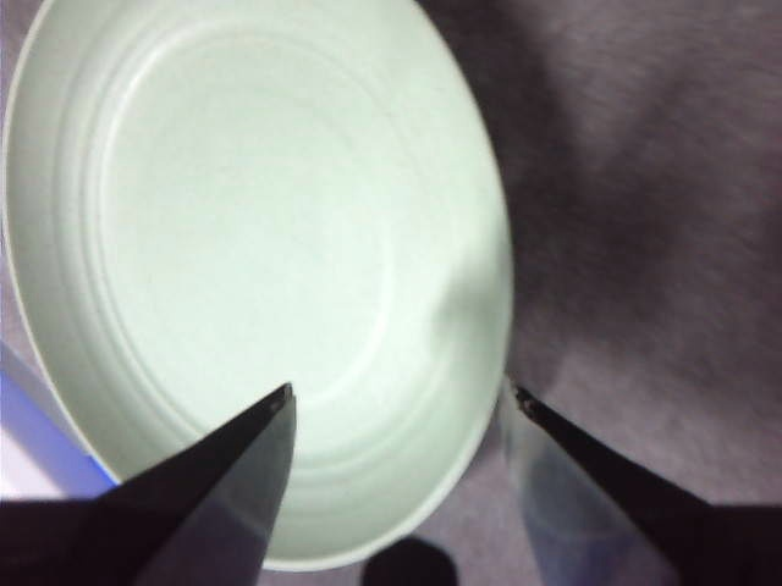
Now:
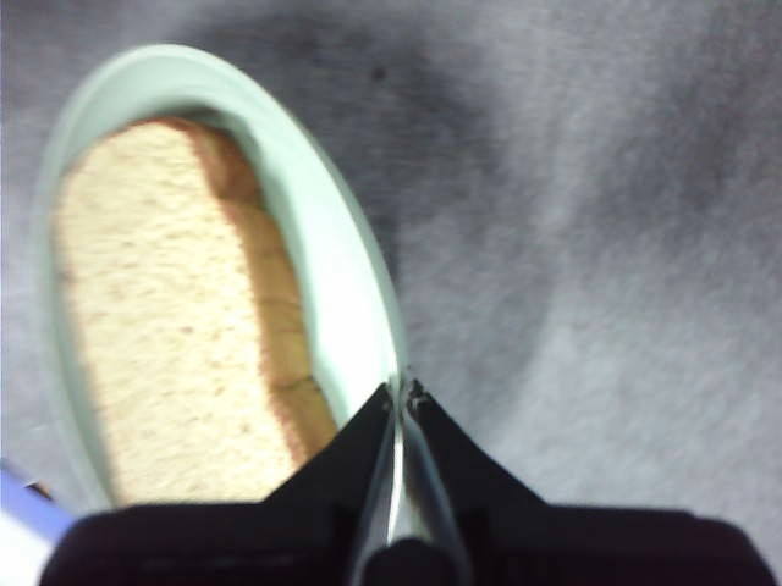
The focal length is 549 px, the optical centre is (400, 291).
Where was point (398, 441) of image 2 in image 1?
moved
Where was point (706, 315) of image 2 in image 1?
out of view
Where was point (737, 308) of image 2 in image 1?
out of view
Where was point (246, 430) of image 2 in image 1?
out of view
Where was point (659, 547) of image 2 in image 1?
on the gripper
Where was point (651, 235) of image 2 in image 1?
out of view
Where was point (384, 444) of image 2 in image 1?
on the gripper
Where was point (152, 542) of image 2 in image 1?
on the gripper
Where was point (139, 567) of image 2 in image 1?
on the gripper
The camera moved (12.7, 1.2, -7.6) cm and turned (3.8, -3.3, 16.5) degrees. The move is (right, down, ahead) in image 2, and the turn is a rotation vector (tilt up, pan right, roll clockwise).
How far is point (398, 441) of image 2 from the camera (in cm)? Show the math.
Same point in image 1: it moved, so can't triangulate
Depth by eye ≈ 11.4 cm
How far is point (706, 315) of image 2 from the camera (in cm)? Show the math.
Same point in image 1: out of view, so can't triangulate
Depth by eye ≈ 14.9 cm
